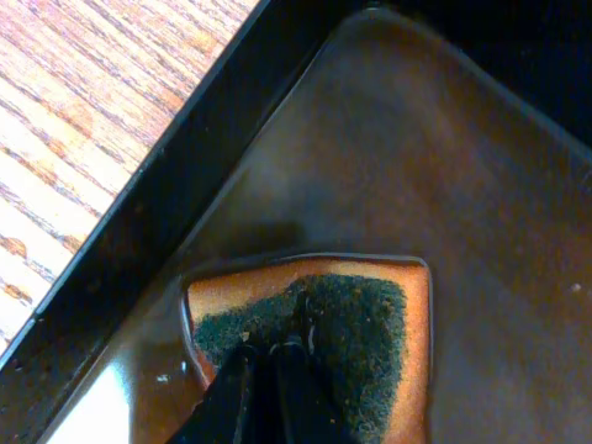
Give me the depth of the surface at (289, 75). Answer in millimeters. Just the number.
104

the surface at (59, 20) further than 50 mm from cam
yep

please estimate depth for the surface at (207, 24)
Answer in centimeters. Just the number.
11.0

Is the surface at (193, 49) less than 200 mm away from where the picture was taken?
yep

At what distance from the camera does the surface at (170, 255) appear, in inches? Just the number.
4.0

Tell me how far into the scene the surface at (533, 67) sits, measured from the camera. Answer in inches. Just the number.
4.5

